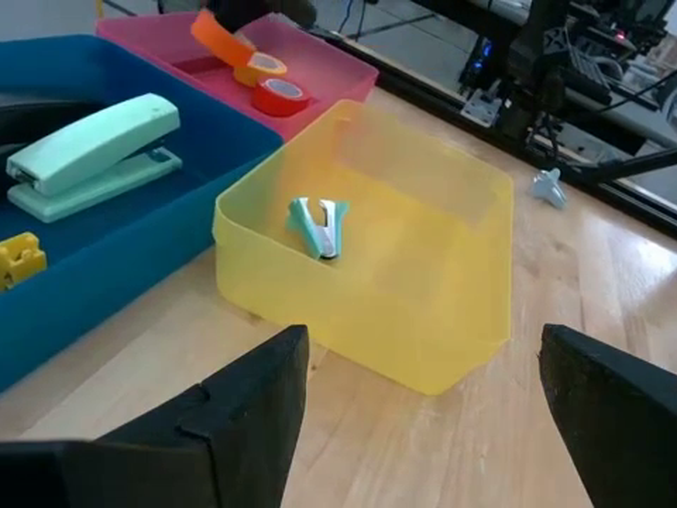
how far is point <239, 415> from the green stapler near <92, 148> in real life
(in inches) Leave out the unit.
11.5
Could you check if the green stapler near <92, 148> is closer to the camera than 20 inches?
Yes.
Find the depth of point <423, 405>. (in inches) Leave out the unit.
11.1
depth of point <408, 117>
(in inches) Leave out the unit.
26.1
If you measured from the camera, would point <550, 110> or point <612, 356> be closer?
point <612, 356>
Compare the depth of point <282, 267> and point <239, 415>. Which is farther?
point <282, 267>
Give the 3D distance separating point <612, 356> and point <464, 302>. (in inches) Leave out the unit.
11.6
